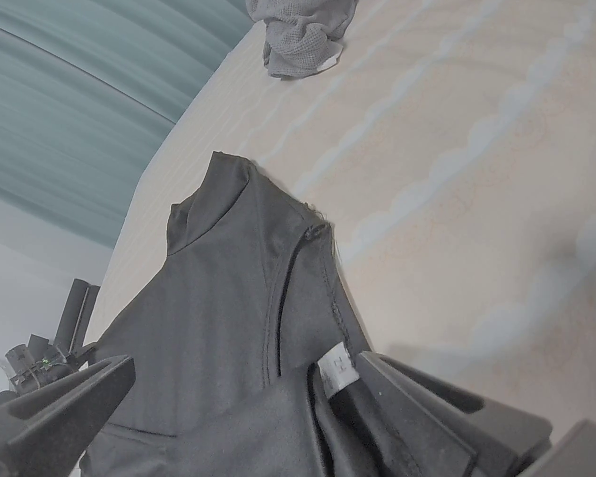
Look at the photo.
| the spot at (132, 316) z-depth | 34 centimetres |
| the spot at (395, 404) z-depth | 7 centimetres |
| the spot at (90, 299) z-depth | 169 centimetres |
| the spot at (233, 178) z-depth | 26 centimetres |
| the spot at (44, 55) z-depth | 71 centimetres |
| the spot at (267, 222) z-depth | 19 centimetres |
